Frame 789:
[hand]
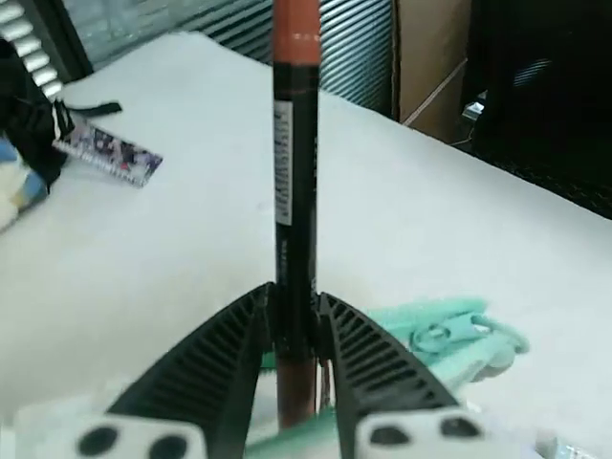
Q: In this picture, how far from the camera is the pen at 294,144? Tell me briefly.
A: Around 0.117m.
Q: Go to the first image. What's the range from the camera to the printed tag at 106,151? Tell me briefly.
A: It's roughly 0.470m from the lens.
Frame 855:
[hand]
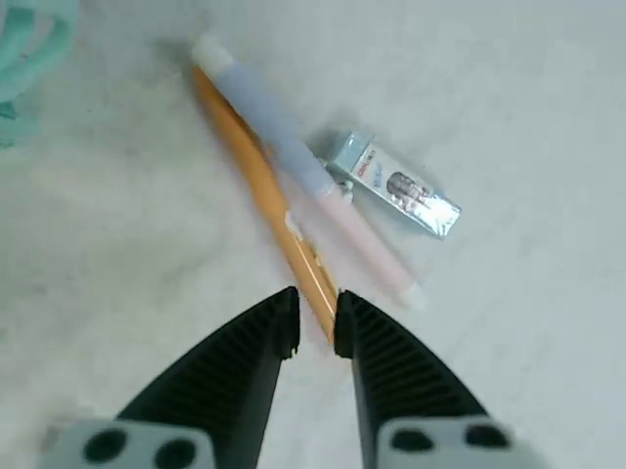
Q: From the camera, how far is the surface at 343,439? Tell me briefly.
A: The surface at 343,439 sits about 0.206m away.
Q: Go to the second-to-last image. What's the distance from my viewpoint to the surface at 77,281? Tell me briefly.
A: The depth is 0.391m.
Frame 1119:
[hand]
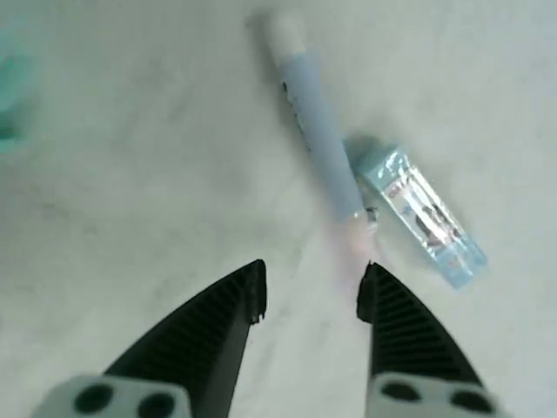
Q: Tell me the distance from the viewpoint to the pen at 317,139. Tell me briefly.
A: About 0.148m.
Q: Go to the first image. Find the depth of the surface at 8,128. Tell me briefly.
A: Roughly 0.394m.
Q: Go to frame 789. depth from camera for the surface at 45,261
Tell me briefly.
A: Its depth is about 0.406m.
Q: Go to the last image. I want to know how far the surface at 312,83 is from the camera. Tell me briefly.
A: It's roughly 0.143m from the lens.
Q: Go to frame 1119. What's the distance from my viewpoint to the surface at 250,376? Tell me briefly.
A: That's 0.178m.
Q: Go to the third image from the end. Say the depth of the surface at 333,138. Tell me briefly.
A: Looks like 0.512m.
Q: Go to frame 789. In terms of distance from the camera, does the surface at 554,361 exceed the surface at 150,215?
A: No
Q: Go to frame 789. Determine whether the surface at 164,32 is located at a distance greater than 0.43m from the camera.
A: Yes
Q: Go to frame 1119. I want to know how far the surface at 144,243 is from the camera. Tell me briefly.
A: The depth is 0.157m.
